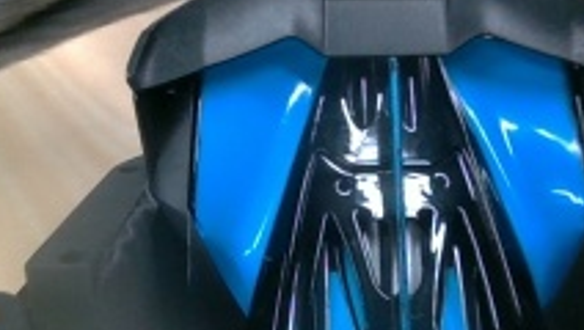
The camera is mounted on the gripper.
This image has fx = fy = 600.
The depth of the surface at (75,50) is 0.25 meters.
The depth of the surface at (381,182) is 0.07 meters.
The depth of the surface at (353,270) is 0.07 meters.
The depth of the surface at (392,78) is 0.08 meters.
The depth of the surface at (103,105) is 0.24 meters.
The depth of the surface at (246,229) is 0.07 meters.
